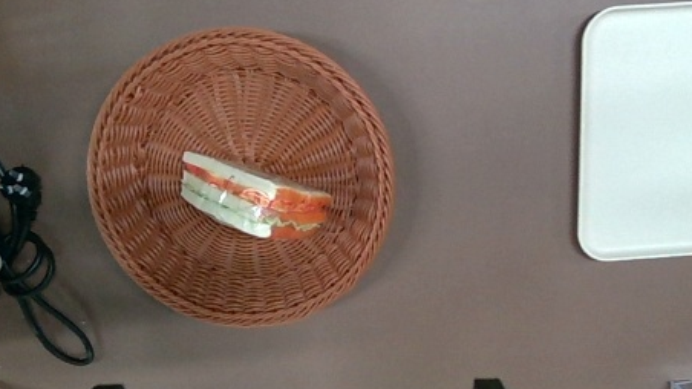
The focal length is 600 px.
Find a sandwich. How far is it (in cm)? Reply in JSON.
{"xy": [256, 196], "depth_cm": 51.0}
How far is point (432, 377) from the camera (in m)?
0.689
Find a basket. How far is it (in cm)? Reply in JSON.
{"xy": [251, 94], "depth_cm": 59.0}
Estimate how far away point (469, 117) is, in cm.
61.3
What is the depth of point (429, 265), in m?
0.654
